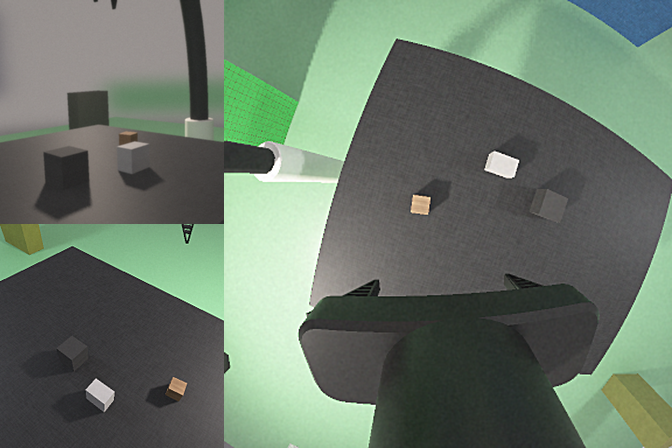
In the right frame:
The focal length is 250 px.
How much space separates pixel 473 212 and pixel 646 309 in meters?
1.936

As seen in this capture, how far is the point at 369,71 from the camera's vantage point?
110.6 centimetres

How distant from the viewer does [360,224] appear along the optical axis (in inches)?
18.83

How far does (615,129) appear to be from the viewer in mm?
1232

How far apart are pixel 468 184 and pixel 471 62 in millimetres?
265

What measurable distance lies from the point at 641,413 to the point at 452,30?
284.5 cm

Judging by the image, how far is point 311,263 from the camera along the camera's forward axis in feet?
4.056

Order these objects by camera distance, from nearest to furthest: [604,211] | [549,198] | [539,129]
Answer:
1. [549,198]
2. [539,129]
3. [604,211]

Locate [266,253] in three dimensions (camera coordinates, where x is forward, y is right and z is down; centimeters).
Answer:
(120.9, -109.4, 18.2)

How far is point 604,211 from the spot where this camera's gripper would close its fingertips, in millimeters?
514

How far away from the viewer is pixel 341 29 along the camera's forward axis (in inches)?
41.13

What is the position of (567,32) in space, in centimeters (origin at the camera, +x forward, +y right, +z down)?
(112.3, 78.7, -122.0)

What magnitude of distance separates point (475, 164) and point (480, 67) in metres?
0.216

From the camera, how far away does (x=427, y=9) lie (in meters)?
1.063

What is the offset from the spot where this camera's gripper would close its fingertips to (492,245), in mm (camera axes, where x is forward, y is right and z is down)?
(335, 96, 4)

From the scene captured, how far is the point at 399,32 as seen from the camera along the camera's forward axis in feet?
3.541

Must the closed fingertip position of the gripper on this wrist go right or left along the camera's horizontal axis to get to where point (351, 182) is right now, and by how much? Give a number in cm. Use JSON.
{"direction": "left", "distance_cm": 18.9}

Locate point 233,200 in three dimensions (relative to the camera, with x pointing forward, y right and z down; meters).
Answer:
(1.144, -1.346, -0.153)

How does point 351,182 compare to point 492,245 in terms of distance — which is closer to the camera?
point 351,182

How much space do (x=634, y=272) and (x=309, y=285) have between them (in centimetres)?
151.3

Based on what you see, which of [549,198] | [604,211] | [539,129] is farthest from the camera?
[604,211]

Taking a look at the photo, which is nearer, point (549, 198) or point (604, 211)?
point (549, 198)

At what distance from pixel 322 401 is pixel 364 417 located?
351 millimetres

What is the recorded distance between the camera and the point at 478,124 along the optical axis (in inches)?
18.28

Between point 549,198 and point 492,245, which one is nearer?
point 549,198

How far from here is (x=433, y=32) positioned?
1.092 meters
